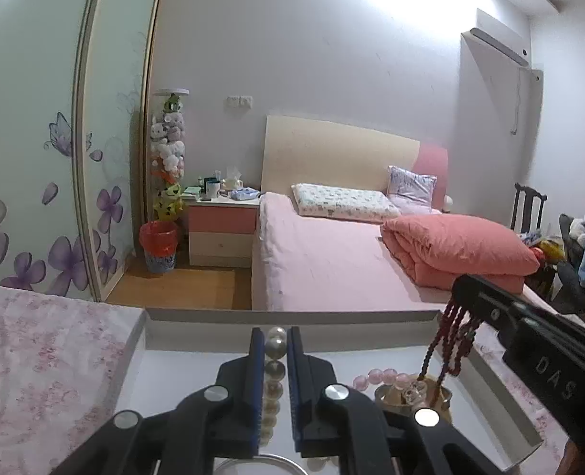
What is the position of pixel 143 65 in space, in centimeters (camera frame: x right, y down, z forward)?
(-100.0, -123.2, 159.1)

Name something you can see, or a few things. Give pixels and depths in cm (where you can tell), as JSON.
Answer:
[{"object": "dark red bead strand", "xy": [451, 341]}, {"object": "pearl necklace", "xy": [273, 385]}, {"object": "shallow white tray", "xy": [276, 319], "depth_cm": 27.2}, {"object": "floral-covered counter", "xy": [14, 383]}]

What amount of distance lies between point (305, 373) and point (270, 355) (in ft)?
0.10

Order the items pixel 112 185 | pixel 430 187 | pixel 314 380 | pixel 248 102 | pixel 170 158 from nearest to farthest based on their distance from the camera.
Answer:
pixel 314 380 < pixel 112 185 < pixel 170 158 < pixel 248 102 < pixel 430 187

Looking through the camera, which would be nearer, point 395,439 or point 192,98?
point 395,439

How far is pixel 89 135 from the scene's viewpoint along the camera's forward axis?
1.11m

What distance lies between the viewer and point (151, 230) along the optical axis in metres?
1.74

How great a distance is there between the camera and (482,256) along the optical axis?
1020 mm

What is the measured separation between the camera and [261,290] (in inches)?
44.75

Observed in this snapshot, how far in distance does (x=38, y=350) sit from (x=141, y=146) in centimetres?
194.8

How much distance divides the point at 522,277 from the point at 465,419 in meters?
1.29

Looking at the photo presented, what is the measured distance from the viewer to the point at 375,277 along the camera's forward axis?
1121 mm

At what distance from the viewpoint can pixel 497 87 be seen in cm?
198.7

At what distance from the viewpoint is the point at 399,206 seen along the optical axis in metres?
1.94

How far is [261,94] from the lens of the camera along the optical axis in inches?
73.51

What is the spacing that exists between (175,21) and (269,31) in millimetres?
687

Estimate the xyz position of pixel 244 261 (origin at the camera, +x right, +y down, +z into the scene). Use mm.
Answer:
(-314, 157, 1895)

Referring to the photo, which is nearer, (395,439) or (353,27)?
(395,439)
